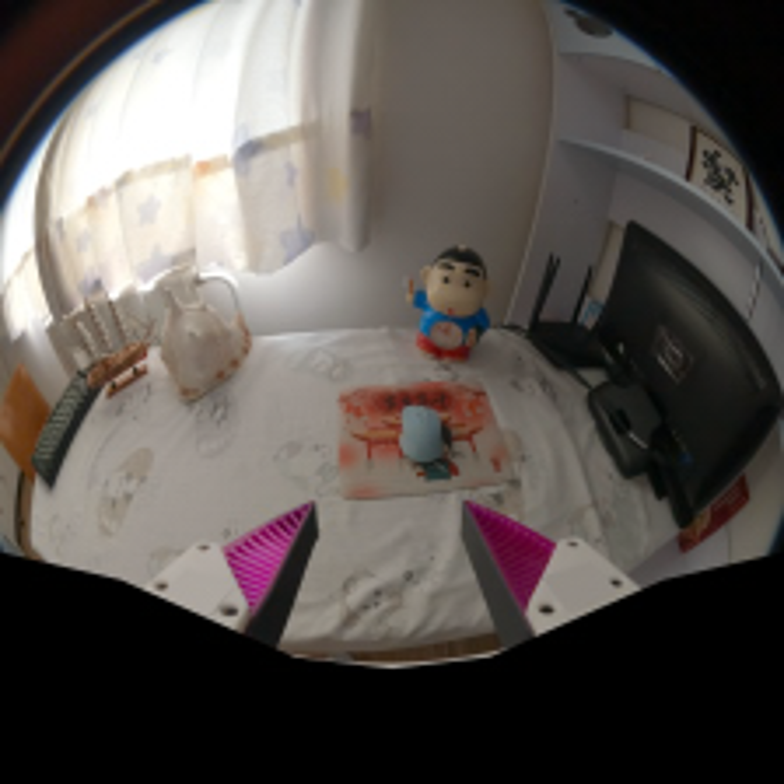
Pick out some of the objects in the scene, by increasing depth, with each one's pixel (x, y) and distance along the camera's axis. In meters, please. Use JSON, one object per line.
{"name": "light blue computer mouse", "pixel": [421, 439], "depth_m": 0.435}
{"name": "red printed placemat", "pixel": [372, 467], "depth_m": 0.436}
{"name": "white ceramic pitcher", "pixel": [201, 351], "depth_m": 0.452}
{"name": "cartoon boy figurine", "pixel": [453, 295], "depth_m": 0.482}
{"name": "black wireless router", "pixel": [568, 344], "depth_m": 0.636}

